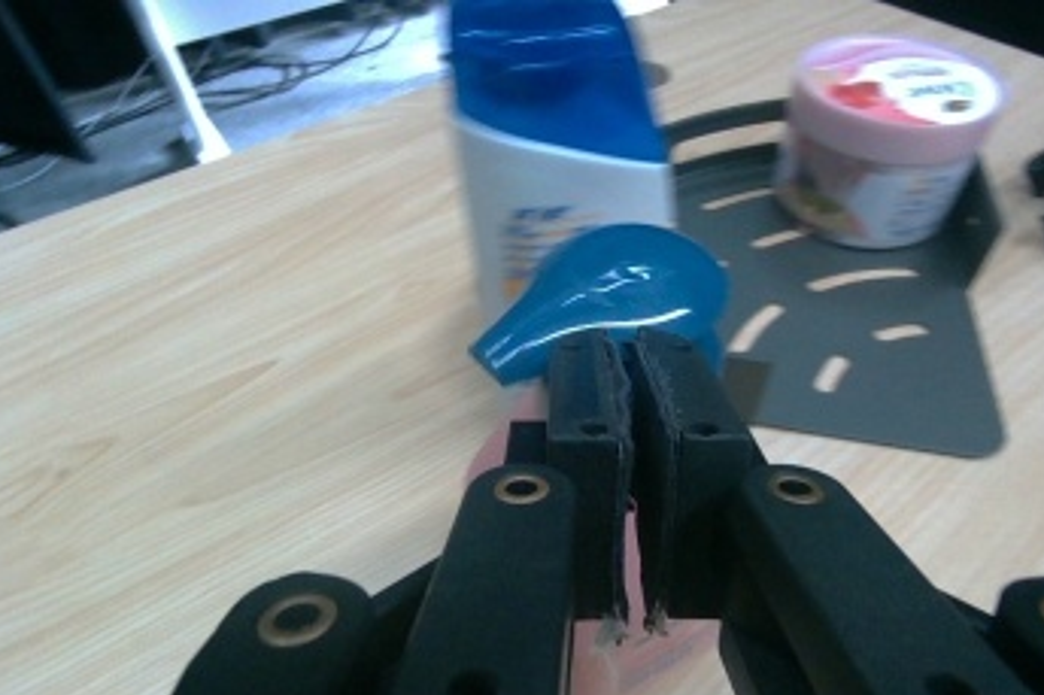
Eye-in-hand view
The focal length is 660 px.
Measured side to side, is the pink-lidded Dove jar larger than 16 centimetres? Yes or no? no
